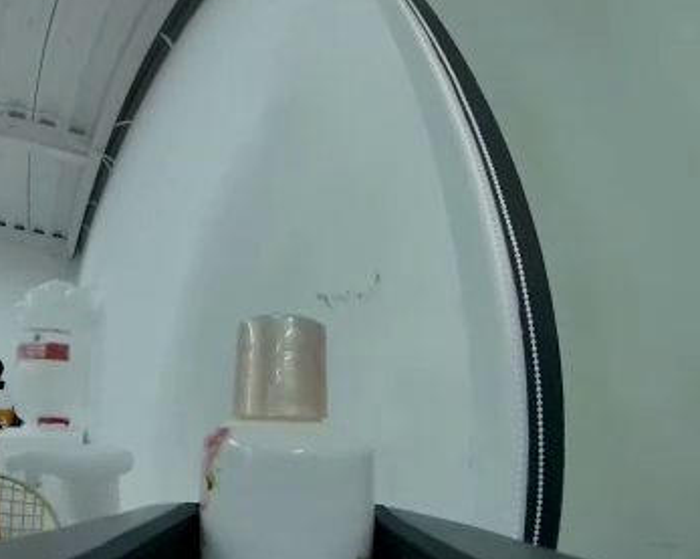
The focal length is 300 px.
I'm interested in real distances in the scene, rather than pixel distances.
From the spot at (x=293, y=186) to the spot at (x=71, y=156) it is 2559 mm.
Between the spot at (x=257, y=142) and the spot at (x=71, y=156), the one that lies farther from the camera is the spot at (x=71, y=156).
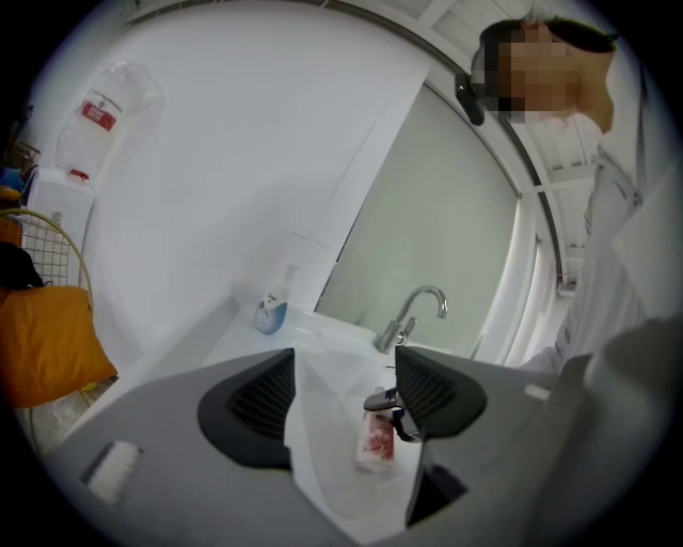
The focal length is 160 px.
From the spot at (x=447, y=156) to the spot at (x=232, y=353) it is 1310 mm.
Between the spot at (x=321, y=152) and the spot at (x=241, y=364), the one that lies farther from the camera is the spot at (x=321, y=152).
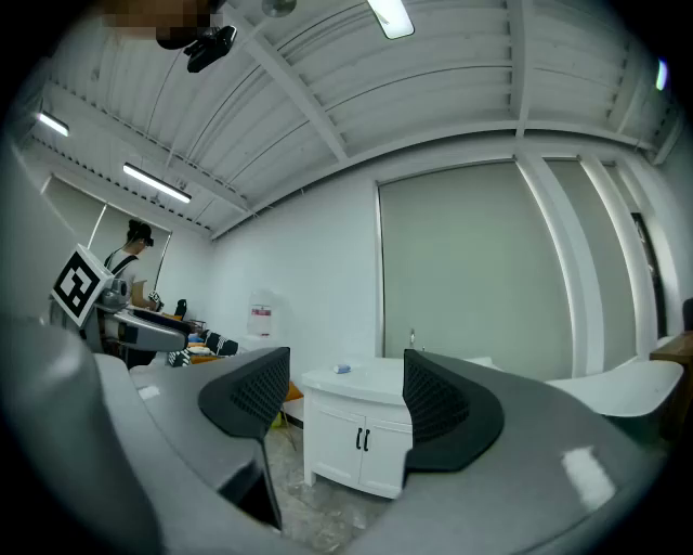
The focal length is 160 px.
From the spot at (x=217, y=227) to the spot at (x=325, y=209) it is 3164 mm.
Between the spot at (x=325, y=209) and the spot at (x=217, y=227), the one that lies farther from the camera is the spot at (x=217, y=227).
